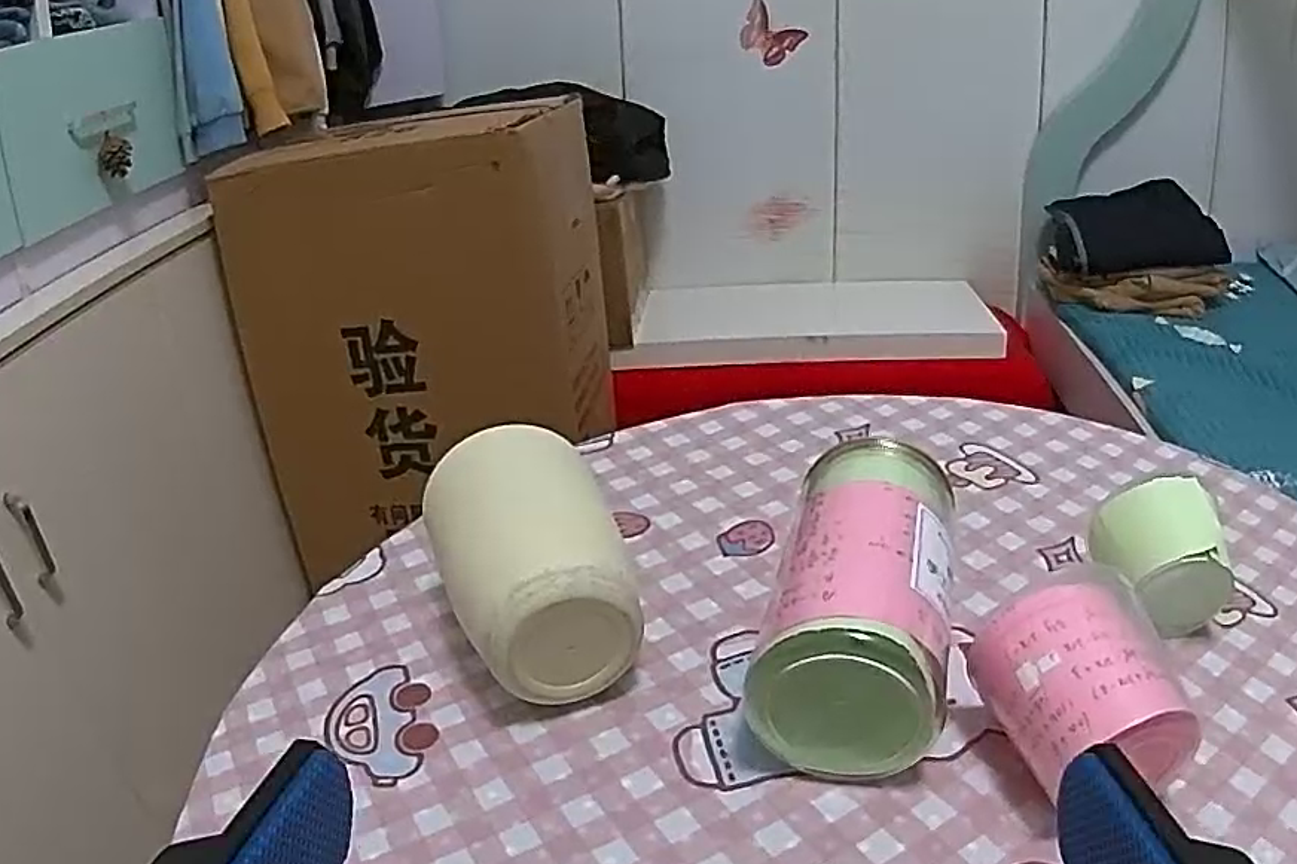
Q1. In a left-right mirrored copy of this photo, which side shows the pink cup, right or left?
[a] left
[b] right
A1. a

Q2. Asked to hand over the right-hand one of the two as seen in the picture, which would you give, the green lid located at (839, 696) or the pink cup?
[a] the pink cup
[b] the green lid
A2. a

